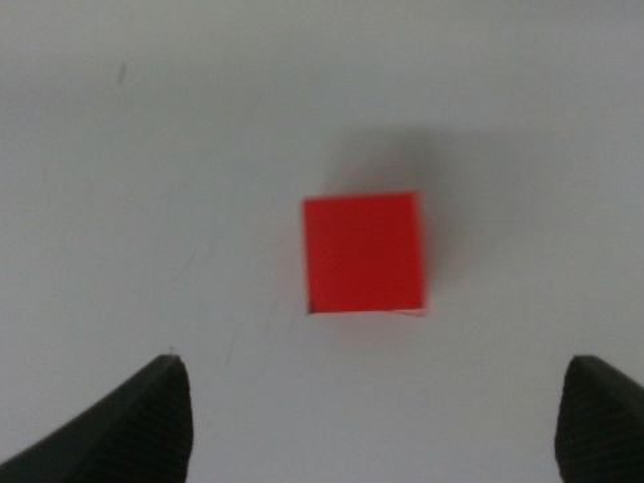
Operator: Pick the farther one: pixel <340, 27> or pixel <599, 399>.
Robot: pixel <340, 27>
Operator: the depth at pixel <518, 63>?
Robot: approx. 30.9 centimetres
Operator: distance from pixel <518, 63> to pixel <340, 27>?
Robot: approx. 9.4 centimetres
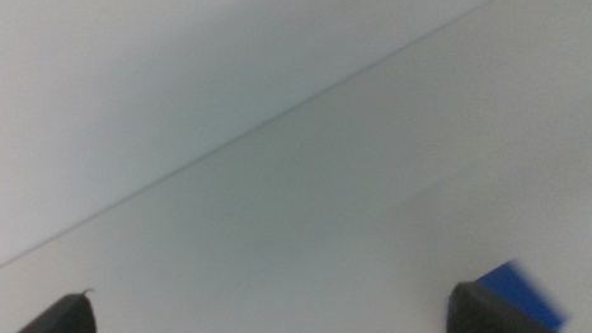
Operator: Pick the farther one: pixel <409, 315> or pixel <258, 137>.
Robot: pixel <258, 137>
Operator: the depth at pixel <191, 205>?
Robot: approx. 65.1 centimetres
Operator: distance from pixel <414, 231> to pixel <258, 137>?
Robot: approx. 21.7 centimetres
